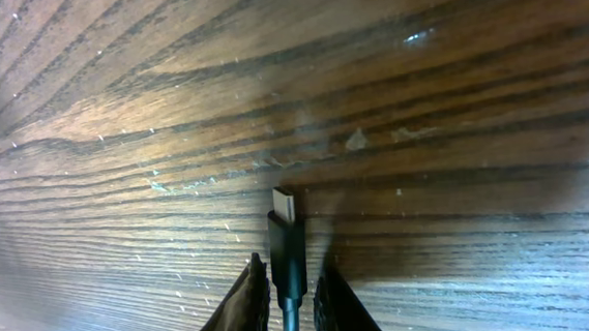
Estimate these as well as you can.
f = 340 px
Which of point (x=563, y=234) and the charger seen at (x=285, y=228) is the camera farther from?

the charger seen at (x=285, y=228)

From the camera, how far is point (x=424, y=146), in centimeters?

about 6.5 centimeters

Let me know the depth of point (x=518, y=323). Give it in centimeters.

about 7.9 centimeters

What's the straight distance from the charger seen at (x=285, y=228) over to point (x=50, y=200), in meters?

about 0.119 meters

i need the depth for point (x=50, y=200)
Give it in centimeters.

about 14.6 centimeters

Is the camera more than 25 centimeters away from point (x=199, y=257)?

no

